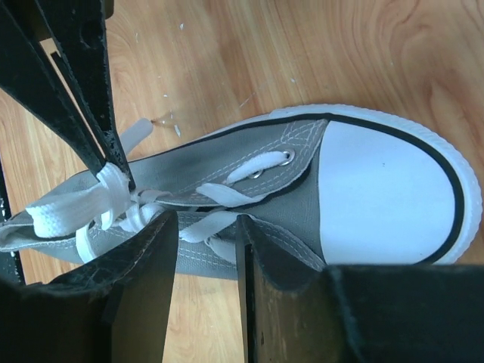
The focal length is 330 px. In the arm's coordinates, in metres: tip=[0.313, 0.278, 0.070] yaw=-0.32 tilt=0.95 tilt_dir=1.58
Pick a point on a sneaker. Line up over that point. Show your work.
Sneaker: at (349, 181)
Where the gripper would land: (208, 218)
Error right in the image ≈ 0.062 m
Error up in the image ≈ 0.016 m
Image right, in the arm's axes = (cos(yaw), sin(yaw)) = (cos(-0.32), sin(-0.32)) = (0.949, -0.315)
Image up, in the arm's axes = (-sin(yaw), cos(yaw)) = (0.315, 0.949)
Move = error right · image right + error up · image up = 0.062 · (0.949, -0.315) + 0.016 · (0.315, 0.949) = (0.064, -0.004) m
Target = tip + move = (0.313, 0.278) + (0.064, -0.004) = (0.377, 0.274) m
Length of the move = √(0.064² + (-0.004)²) = 0.064 m
Lined up before moving (within 0.02 m)? 0.064 ≥ 0.02, so no
